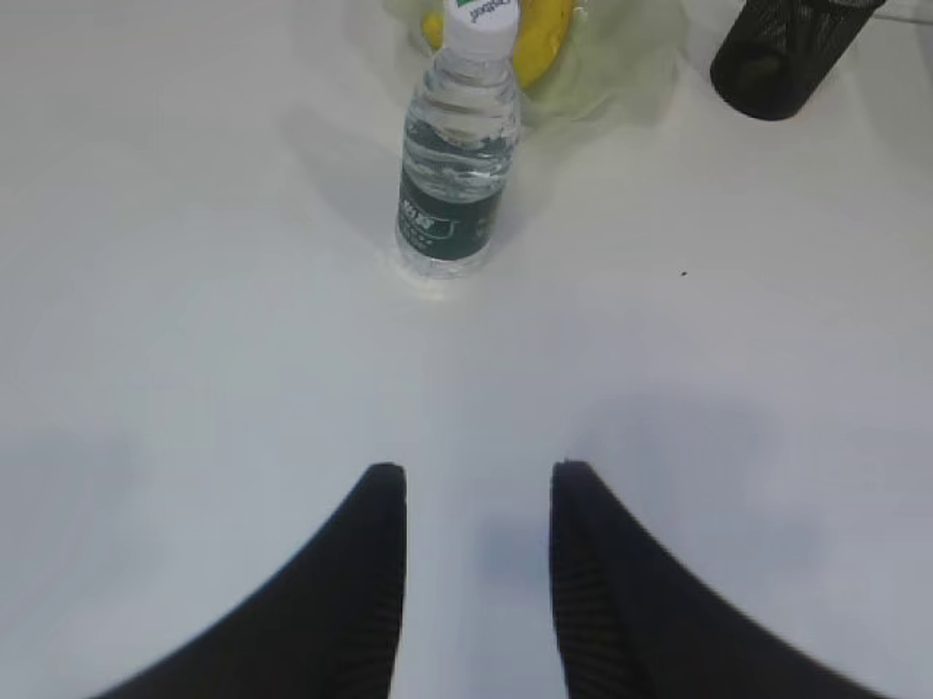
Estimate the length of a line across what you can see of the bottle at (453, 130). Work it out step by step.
Physical size: about 5.7 cm
Edges: (405, 126), (519, 137)
Size in the image = sqrt((519 - 405)^2 + (137 - 126)^2) = 115 px
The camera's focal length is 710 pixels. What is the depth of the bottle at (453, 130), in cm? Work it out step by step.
Distance from the camera = focal length * physical size / size in the image = 710 * 5.7 / 115 = 35.2 cm
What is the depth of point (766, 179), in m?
0.527
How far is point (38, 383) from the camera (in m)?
0.378
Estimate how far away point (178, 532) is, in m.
0.354
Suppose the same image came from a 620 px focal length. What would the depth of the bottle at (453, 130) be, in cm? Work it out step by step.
Distance from the camera = focal length * physical size / size in the image = 620 * 5.7 / 115 = 30.7 cm
